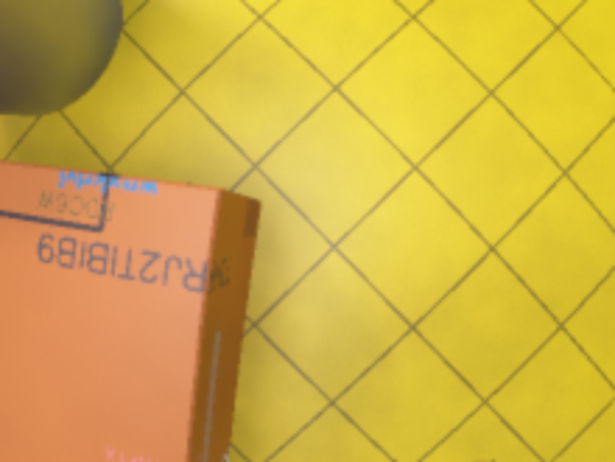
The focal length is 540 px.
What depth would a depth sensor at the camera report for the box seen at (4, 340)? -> Close to 12.0 cm.
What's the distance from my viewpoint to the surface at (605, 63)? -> Maybe 16.2 cm.
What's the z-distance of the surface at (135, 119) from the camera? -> Looks like 17.4 cm.
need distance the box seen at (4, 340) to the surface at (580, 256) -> They're about 17.3 cm apart.
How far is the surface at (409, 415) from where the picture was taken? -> The surface at (409, 415) sits about 16.8 cm away.
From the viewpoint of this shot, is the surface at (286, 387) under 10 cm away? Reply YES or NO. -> NO
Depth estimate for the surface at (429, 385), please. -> It's roughly 16.7 cm from the lens.
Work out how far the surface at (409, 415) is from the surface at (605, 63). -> Approximately 13.8 cm.
